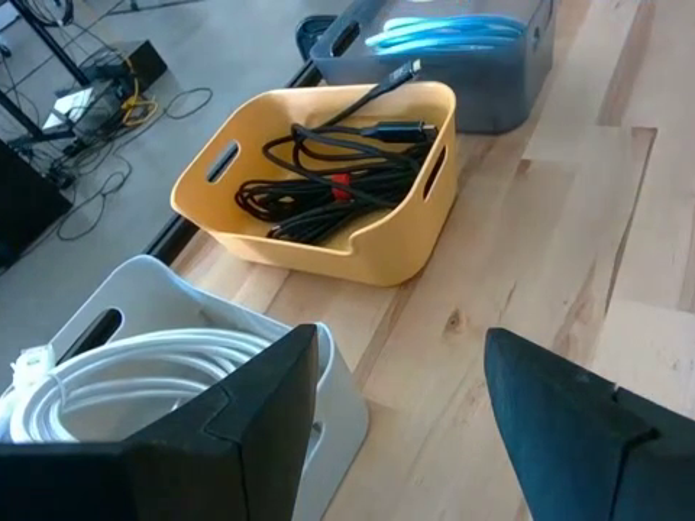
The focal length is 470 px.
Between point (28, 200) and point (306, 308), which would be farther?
point (28, 200)

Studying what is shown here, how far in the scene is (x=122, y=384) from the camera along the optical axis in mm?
305

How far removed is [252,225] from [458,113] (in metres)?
0.204

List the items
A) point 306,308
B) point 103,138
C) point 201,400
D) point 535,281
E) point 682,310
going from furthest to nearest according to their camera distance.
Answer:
point 103,138 → point 306,308 → point 535,281 → point 682,310 → point 201,400

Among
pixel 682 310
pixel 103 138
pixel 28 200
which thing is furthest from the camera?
pixel 103 138

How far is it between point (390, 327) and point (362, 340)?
0.068 feet

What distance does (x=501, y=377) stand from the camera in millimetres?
94

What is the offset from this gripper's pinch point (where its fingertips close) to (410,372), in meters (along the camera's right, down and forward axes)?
(0.027, 0.050, 0.184)

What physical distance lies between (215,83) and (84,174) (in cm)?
102.6

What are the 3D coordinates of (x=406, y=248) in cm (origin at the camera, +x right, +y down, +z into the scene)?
(3.9, -0.8, 30.7)

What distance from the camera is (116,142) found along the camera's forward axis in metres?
3.144

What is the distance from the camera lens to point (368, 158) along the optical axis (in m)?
0.389

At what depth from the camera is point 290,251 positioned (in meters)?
0.342

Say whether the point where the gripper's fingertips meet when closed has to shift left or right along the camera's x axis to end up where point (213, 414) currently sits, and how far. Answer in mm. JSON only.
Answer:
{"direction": "left", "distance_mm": 32}

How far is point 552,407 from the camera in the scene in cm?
7.4

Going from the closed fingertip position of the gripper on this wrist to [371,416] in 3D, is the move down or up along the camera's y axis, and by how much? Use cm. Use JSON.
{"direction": "down", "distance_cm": 7.4}

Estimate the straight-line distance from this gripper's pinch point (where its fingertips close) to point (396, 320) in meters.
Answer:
0.215

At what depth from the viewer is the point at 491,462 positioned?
243 mm

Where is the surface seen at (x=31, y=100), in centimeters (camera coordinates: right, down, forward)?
(-240.6, -121.8, 361.3)

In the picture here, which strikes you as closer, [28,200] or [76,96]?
[28,200]

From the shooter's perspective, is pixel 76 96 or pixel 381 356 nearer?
pixel 381 356

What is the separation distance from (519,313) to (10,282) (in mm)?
2861

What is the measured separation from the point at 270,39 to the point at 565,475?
144.87 inches

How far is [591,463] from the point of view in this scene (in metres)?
0.064

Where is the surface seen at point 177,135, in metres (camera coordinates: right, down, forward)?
(-1.045, -0.771, 2.915)

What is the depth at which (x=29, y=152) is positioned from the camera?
10.551ft
